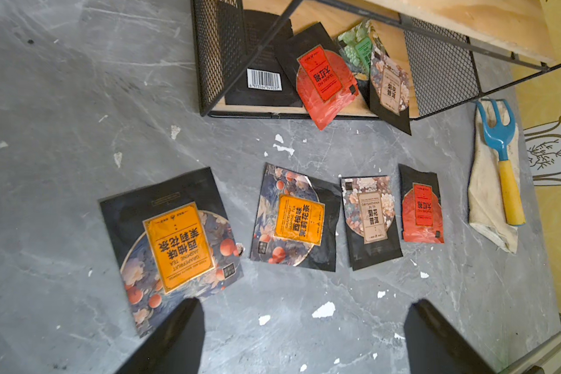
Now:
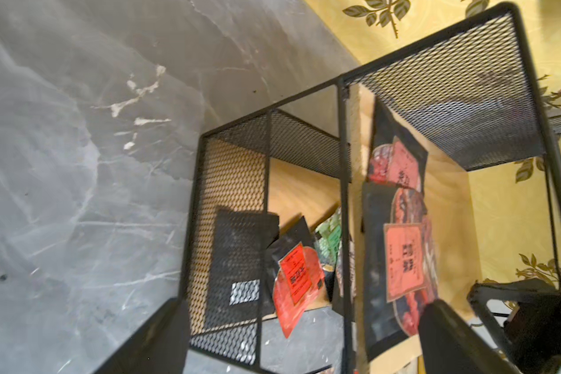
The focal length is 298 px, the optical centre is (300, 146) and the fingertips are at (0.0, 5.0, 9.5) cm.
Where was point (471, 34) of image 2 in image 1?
out of view
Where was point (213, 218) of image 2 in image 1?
[214, 11]
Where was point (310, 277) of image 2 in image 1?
[339, 80]
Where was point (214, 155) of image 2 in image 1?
out of view
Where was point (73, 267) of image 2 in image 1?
[89, 43]
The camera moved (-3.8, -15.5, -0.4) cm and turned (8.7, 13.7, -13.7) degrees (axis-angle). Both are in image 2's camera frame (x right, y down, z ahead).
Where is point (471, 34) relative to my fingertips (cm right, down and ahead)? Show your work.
In image 1: out of view, so can't triangulate
Estimated depth ≈ 14.8 cm
Right of the camera ≈ 8.5 cm
Down from the camera ≈ -5.2 cm
Offset = (right, down, depth) - fingertips = (8.5, -5.2, 14.8) - (0.0, 5.0, 9.5) = (8.5, -10.2, 5.3) cm
Between the fingers? no
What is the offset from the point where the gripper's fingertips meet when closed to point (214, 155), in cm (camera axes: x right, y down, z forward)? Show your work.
In image 1: out of view, so can't triangulate
Estimated depth ≈ 27.4 cm
Right of the camera = (x - centre x) × depth / focal length = (214 - 300) × 27.4 / 298 = -7.9 cm
Down from the camera = (y - centre y) × depth / focal length = (155 - 146) × 27.4 / 298 = 0.8 cm
Offset = (right, down, depth) - fingertips = (-7.9, 0.8, 27.4) - (0.0, 5.0, 9.5) = (-7.9, -4.2, 17.9) cm
Between the fingers? no
